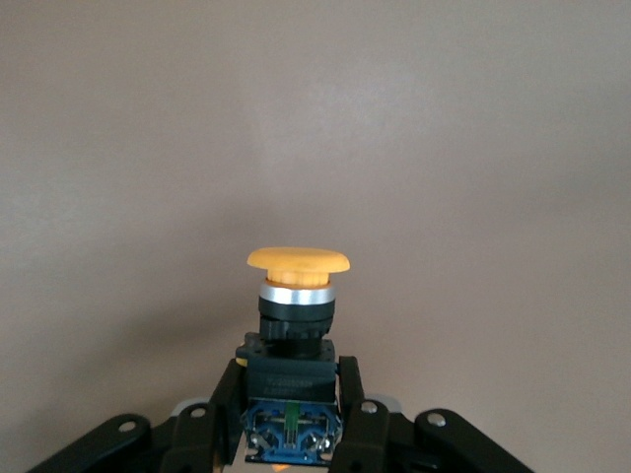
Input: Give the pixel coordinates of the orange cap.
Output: (298, 262)
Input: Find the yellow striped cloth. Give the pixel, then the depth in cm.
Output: No yellow striped cloth visible.
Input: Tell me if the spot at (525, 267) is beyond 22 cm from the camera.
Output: Yes.
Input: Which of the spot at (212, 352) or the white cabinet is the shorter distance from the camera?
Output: Not in frame.
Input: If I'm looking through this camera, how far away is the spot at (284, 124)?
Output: Around 45 cm.
